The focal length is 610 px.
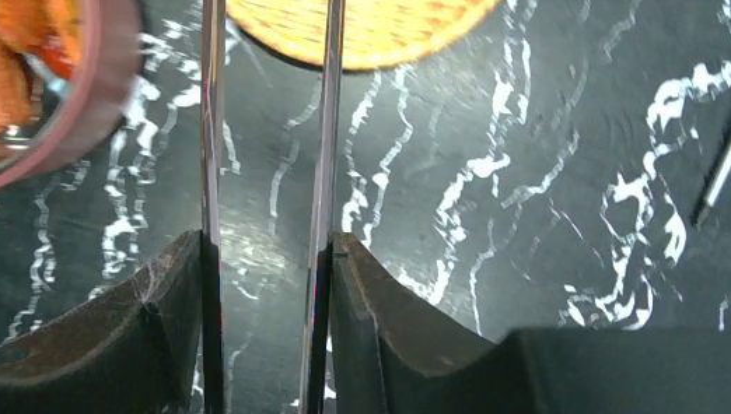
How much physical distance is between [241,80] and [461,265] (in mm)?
160

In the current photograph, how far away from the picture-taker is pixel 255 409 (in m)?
0.356

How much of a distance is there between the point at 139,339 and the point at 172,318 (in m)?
0.021

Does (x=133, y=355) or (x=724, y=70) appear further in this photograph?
(x=724, y=70)

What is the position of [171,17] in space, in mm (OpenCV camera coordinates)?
(-105, -103, 314)

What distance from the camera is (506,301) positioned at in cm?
35.9

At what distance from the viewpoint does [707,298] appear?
371 mm

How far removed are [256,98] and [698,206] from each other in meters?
0.253

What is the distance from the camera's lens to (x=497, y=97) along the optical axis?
339mm

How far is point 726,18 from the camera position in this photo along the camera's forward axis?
1.131 ft

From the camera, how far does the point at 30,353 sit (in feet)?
0.233

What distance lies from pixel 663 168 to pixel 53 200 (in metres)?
0.341

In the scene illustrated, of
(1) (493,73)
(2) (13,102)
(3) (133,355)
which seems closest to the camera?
(3) (133,355)

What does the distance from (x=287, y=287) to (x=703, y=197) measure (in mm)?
237

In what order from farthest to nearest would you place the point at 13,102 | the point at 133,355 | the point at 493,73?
the point at 493,73 → the point at 13,102 → the point at 133,355

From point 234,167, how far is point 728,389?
1.022ft

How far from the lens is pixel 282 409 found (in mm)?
357

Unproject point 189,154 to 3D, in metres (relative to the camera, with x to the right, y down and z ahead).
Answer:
(-0.098, -0.029, 0.327)

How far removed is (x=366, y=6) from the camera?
310mm

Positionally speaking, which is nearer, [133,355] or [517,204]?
[133,355]

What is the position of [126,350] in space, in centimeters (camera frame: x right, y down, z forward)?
(-3.1, 1.9, 7.7)

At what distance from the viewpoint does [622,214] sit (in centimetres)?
35.8

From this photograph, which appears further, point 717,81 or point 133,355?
point 717,81
